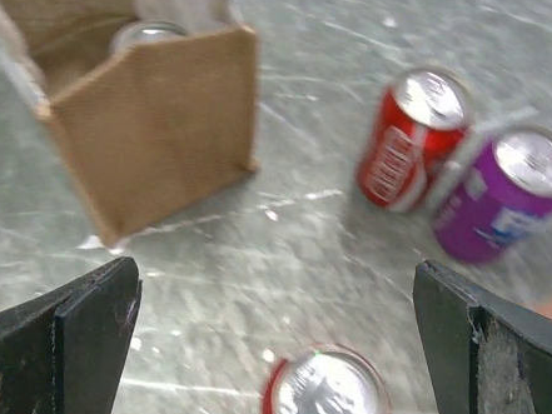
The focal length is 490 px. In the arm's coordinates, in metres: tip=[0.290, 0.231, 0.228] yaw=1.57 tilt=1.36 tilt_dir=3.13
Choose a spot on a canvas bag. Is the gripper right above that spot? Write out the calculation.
Canvas bag: at (150, 121)
Going straight down, the gripper lands at: (264, 377)
Offset right in the image ~ -0.082 m
Offset up in the image ~ 0.144 m
Image right, in the arm's axes = (cos(yaw), sin(yaw)) = (cos(1.57), sin(1.57)) = (0.001, 1.000)
Image up, in the arm's axes = (-sin(yaw), cos(yaw)) = (-1.000, 0.001)
Move = offset right * image right + offset up * image up = -0.082 * (0.001, 1.000) + 0.144 * (-1.000, 0.001) = (-0.144, -0.082) m
Goal = tip + move = (0.290, 0.231) + (-0.144, -0.082) = (0.146, 0.149) m
Distance to move = sqrt((-0.144)**2 + (-0.082)**2) = 0.166 m
Lined up (within 0.02 m)? 0.166 >= 0.02, so no
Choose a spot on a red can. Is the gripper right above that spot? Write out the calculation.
Red can: at (426, 113)
Going straight down, the gripper lands at: (264, 377)
Offset right in the image ~ 0.096 m
Offset up in the image ~ 0.149 m
Image right, in the arm's axes = (cos(yaw), sin(yaw)) = (cos(1.57), sin(1.57)) = (0.001, 1.000)
Image up, in the arm's axes = (-sin(yaw), cos(yaw)) = (-1.000, 0.001)
Move = offset right * image right + offset up * image up = 0.096 * (0.001, 1.000) + 0.149 * (-1.000, 0.001) = (-0.149, 0.096) m
Goal = tip + move = (0.290, 0.231) + (-0.149, 0.096) = (0.141, 0.327) m
Distance to move = sqrt((-0.149)**2 + 0.096**2) = 0.177 m
Lined up (within 0.02 m)? 0.177 >= 0.02, so no
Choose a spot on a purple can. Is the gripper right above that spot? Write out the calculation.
Purple can: at (520, 178)
Going straight down, the gripper lands at: (264, 377)
Offset right in the image ~ 0.152 m
Offset up in the image ~ 0.104 m
Image right, in the arm's axes = (cos(yaw), sin(yaw)) = (cos(1.57), sin(1.57)) = (0.001, 1.000)
Image up, in the arm's axes = (-sin(yaw), cos(yaw)) = (-1.000, 0.001)
Move = offset right * image right + offset up * image up = 0.152 * (0.001, 1.000) + 0.104 * (-1.000, 0.001) = (-0.104, 0.152) m
Goal = tip + move = (0.290, 0.231) + (-0.104, 0.152) = (0.186, 0.383) m
Distance to move = sqrt((-0.104)**2 + 0.152**2) = 0.184 m
Lined up (within 0.02 m)? 0.184 >= 0.02, so no
